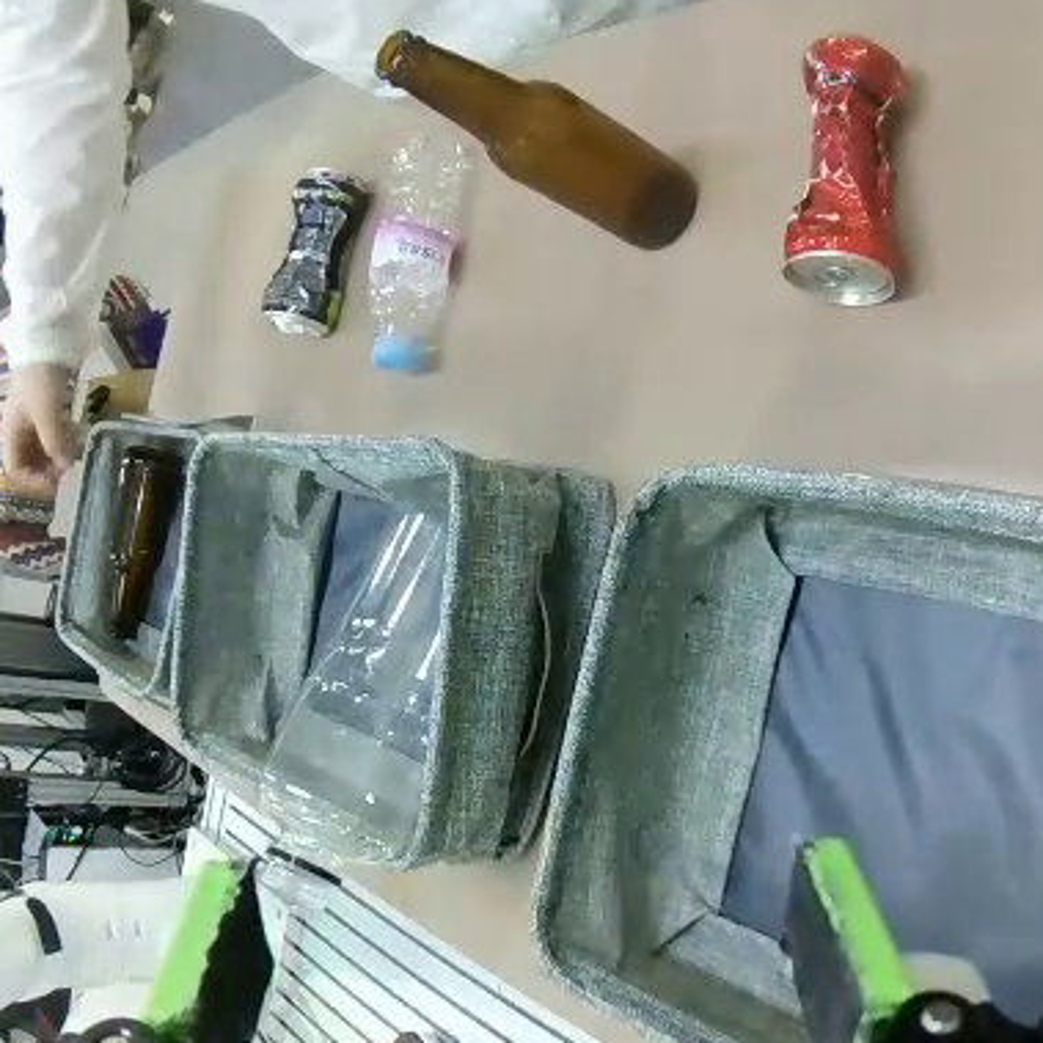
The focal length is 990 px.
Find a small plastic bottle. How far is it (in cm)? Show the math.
Position in the image: (425, 194)
Endpoints: (374, 245), (453, 258)
Size in the image = sqrt((453 - 374)**2 + (258 - 245)**2) = 80 px
Physical size ~ 5.5 cm
Distance from the camera = focal length * physical size / size in the image = 990 * 5.5 / 80 = 68.1 cm
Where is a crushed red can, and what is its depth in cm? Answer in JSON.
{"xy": [840, 251], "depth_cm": 39.6}
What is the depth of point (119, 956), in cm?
90.6
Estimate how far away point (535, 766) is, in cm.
53.0
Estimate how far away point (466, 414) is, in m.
0.639
